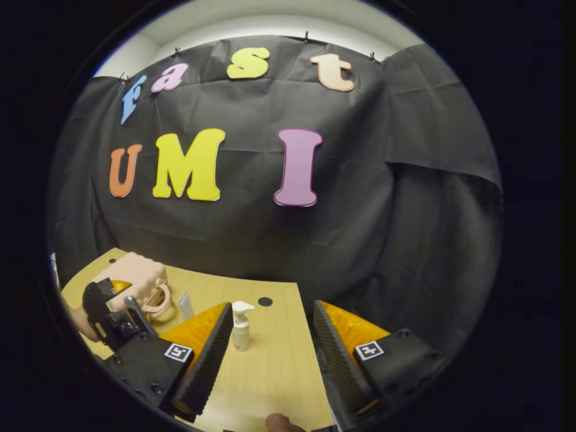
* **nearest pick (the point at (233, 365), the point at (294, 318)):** the point at (233, 365)
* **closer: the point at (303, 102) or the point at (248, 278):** the point at (303, 102)
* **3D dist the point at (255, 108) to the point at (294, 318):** 92.5 centimetres
